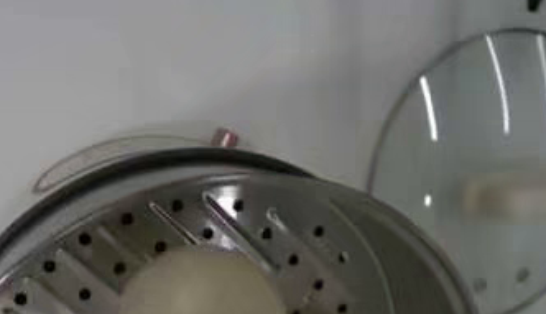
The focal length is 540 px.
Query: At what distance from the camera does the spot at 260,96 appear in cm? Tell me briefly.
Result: About 45 centimeters from the camera.
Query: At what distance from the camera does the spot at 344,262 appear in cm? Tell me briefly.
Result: About 33 centimeters from the camera.
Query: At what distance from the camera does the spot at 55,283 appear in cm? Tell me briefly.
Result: About 26 centimeters from the camera.
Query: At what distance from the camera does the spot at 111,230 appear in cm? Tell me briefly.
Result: About 27 centimeters from the camera.
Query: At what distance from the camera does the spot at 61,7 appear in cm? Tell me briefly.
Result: About 38 centimeters from the camera.
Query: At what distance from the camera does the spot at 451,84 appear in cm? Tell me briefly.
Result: About 53 centimeters from the camera.
